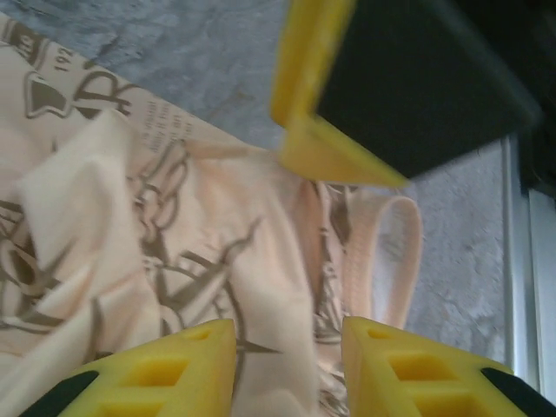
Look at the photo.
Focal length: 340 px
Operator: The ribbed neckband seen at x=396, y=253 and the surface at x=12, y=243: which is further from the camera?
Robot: The more distant is the ribbed neckband seen at x=396, y=253.
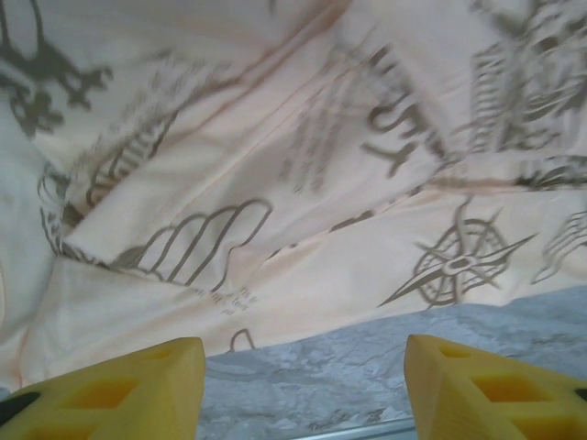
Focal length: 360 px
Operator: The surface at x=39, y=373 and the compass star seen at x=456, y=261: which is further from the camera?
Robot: The more distant is the compass star seen at x=456, y=261.
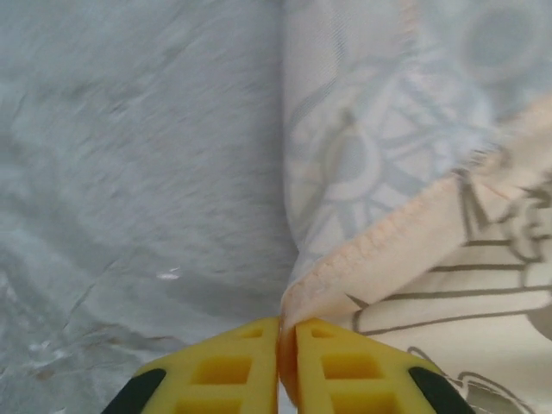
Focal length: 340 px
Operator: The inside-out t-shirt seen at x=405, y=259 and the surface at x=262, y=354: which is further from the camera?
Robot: The more distant is the inside-out t-shirt seen at x=405, y=259.
